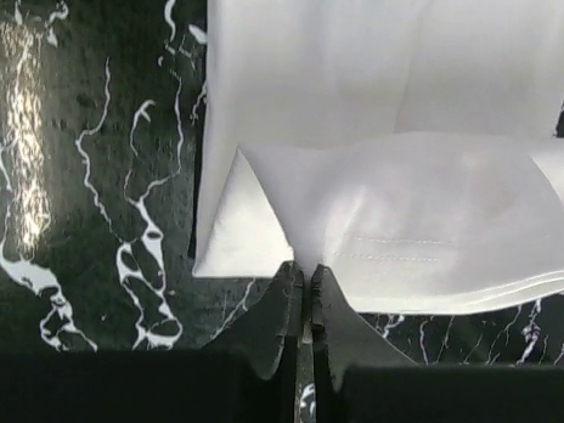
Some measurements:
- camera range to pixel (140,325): 28 cm
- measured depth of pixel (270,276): 13 cm
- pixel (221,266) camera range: 27 cm
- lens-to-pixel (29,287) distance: 25 cm
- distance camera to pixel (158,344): 29 cm
